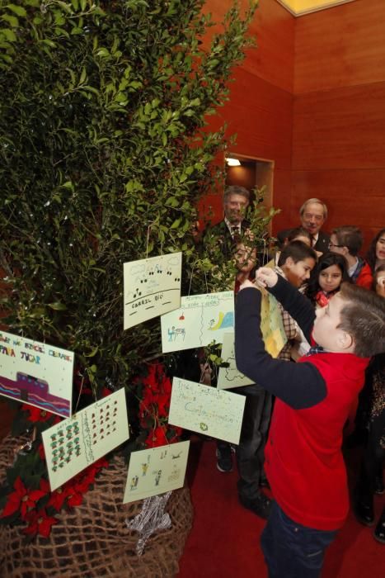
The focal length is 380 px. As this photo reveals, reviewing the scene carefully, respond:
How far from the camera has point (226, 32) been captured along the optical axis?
1053 millimetres

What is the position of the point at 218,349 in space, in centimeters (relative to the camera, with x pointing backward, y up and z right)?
(-128, -21, 9)

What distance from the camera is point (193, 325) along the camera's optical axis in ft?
3.98

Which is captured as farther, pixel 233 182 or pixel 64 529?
pixel 233 182

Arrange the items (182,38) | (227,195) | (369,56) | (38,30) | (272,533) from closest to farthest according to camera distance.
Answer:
(38,30), (182,38), (272,533), (227,195), (369,56)

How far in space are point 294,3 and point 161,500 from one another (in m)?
5.04

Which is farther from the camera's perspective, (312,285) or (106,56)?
(312,285)

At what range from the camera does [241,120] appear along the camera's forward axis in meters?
3.75

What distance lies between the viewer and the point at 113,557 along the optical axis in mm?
1223

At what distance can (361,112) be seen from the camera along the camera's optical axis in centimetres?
408

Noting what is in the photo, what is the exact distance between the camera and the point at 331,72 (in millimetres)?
4211

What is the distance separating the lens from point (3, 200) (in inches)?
36.2

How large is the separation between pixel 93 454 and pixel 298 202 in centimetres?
423

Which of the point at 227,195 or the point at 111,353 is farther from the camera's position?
the point at 227,195

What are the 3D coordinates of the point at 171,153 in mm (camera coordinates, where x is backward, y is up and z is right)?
(-1028, 367, -58)

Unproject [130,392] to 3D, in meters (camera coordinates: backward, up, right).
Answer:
(-1.37, -0.37, -0.22)

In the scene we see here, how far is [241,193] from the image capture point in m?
2.10

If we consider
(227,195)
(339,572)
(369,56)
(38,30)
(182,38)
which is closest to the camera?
(38,30)

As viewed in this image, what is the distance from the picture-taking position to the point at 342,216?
14.3 feet

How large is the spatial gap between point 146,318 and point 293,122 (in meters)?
4.27

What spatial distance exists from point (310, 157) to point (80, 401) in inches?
165

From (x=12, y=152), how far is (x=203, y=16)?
68cm

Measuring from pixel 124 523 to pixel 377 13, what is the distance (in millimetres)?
4842
